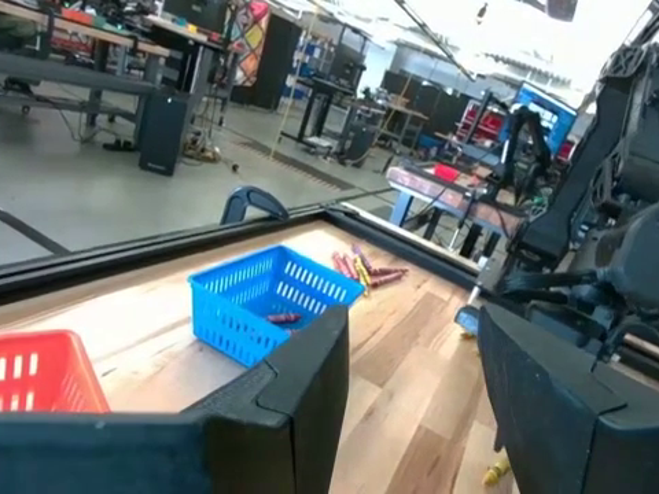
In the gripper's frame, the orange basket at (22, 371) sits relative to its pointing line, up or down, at 3.7 in down.
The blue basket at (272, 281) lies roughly 16.0 in from the fingertips.
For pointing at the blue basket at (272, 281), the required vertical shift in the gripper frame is down.
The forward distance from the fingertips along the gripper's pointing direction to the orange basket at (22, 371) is 4.4 in.
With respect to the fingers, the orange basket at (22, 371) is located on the left.
